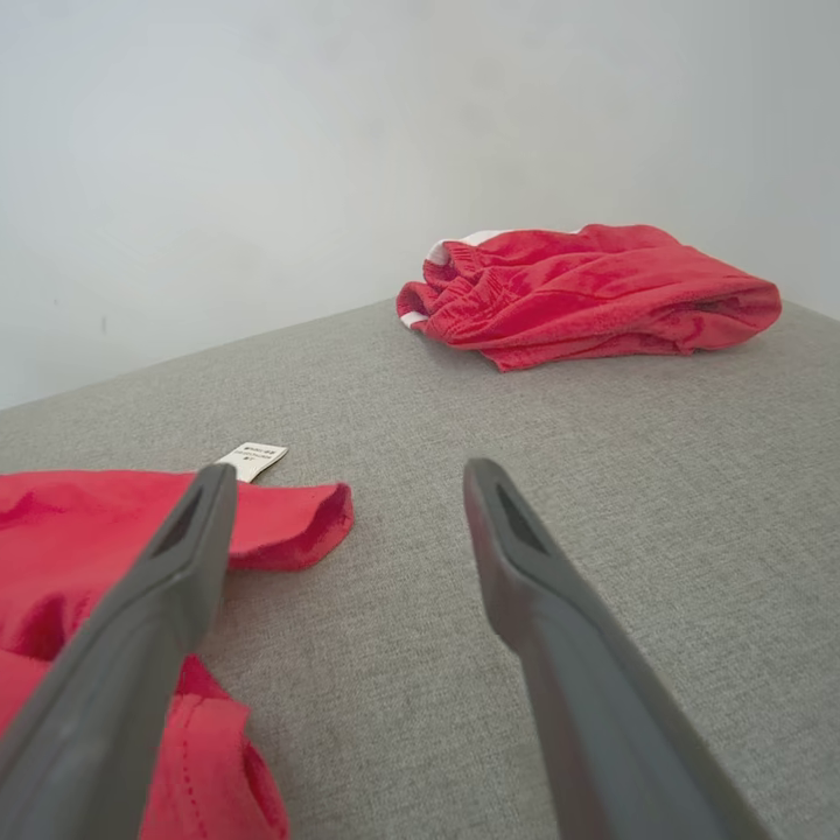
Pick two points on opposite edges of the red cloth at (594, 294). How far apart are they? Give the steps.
Physical size ≈ 21.0 cm
Endpoints: (397, 308), (769, 283)
Size in pixels = √((769 - 397)² + (308 - 283)²) = 373 px
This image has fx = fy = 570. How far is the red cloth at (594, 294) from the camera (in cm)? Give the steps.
Depth = focal length · physical size / size in pixels = 570 · 21.0 / 373 = 32.1 cm
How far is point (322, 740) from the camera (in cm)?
16.8
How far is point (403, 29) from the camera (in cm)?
50.3
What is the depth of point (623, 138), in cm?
58.2
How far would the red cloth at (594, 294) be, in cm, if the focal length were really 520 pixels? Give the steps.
Depth = focal length · physical size / size in pixels = 520 · 21.0 / 373 = 29.3 cm
